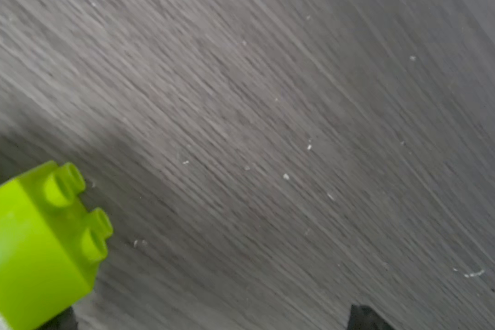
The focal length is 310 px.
(1) Determine how far the end effector tips are from the lego near (24, 240).
Solution: The lego near (24, 240) lies roughly 6 cm from the fingertips.
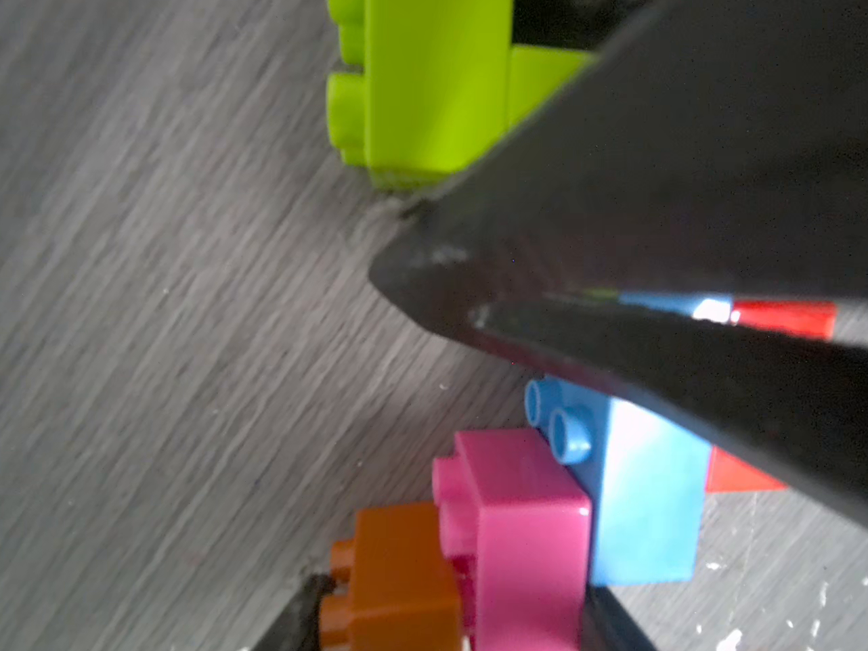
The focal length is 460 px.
(2) Determine how far the end effector tips are from the pink brick near (510, 501).
Solution: The pink brick near (510, 501) lies roughly 3 cm from the fingertips.
